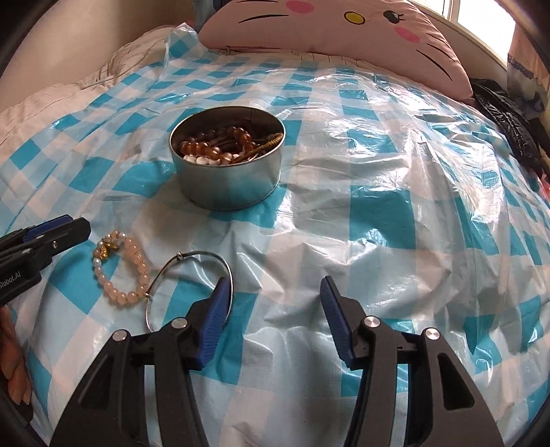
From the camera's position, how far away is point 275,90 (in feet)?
1.084

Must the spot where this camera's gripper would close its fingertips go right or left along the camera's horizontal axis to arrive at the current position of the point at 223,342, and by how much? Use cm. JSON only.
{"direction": "left", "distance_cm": 3.0}

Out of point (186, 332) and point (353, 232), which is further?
point (353, 232)

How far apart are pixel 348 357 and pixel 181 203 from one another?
162mm

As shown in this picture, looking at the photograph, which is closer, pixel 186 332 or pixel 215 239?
pixel 186 332

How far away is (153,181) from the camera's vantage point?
17.4 centimetres

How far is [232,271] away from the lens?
0.129 m

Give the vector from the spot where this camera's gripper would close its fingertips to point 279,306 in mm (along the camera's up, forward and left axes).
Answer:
(-7, -11, -1)

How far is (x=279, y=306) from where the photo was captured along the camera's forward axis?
0.119 m

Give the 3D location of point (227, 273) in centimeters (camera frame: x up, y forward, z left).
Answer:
(-2.7, 12.8, 3.0)

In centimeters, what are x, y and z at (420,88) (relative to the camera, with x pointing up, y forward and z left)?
(46.6, 44.9, -47.2)

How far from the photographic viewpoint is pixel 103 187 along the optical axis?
0.545ft

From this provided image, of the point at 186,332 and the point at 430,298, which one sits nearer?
the point at 186,332

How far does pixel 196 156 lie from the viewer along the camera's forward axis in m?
0.154

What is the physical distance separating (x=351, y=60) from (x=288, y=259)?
75.1 centimetres

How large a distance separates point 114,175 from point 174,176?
0.082m

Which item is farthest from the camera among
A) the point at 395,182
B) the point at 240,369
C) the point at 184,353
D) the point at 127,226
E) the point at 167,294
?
the point at 395,182

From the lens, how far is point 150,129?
221 mm

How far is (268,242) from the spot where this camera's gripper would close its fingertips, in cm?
3.3

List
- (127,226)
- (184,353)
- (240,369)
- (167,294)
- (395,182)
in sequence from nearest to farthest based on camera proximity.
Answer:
(184,353) → (240,369) → (167,294) → (127,226) → (395,182)

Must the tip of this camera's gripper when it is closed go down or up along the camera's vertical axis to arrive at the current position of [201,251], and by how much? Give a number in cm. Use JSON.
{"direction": "up", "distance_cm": 2.3}

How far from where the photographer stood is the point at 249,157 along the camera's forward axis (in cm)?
14.7

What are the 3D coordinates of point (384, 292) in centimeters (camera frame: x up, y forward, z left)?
(-4.1, 12.5, -7.3)

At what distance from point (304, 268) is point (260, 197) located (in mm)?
72

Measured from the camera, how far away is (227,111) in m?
0.181

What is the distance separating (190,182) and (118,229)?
7.5 centimetres

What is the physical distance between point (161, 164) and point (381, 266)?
222mm
